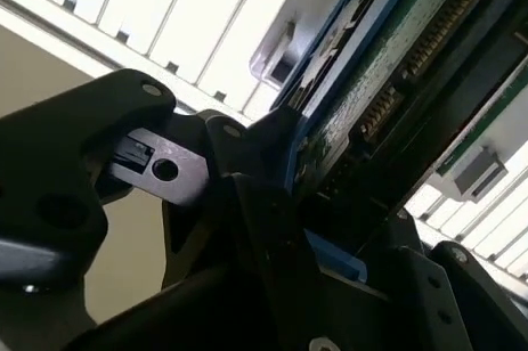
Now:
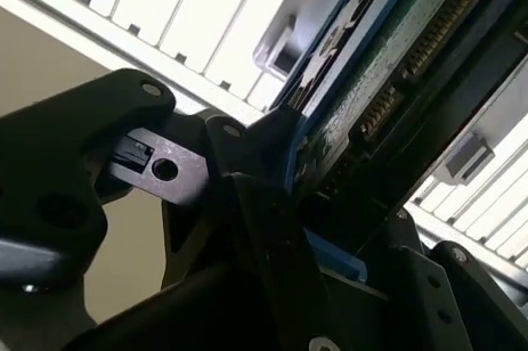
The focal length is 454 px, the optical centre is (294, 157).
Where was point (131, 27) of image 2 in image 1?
[119, 35]
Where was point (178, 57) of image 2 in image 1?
[169, 66]
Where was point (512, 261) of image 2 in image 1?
[523, 279]
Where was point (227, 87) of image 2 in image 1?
[222, 98]
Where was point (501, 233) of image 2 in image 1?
[511, 250]
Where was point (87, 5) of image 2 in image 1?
[71, 11]
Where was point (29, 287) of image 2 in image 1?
on the gripper
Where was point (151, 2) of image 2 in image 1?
[139, 9]
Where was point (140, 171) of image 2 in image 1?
on the gripper
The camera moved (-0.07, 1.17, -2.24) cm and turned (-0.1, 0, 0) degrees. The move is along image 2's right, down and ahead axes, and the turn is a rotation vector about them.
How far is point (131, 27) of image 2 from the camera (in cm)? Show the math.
Match in image 1: (119, 35)
Lens distortion: small
Without the rotation = (119, 35) rotated by (0.1, 0, 0) degrees = (119, 34)
Disparity in x = 119 - 131 = -12 px
Pixels from centre = 119 - 294 = -175 px
Depth = (focal length * move right - pixels from centre * move ahead) / disparity = (454 * (-0.07) - (-175) * (-2.24)) / (-12) = (-31.78 - 392) / (-12) = -423.78 / (-12) = 35.3 cm
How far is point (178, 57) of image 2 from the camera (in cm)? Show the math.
Match in image 1: (169, 66)
Lens distortion: small
Without the rotation = (169, 66) rotated by (0.1, 0, 0) degrees = (169, 65)
Disparity in x = 169 - 178 = -9 px, too small to triangulate
Depth ≈ 36.3 cm
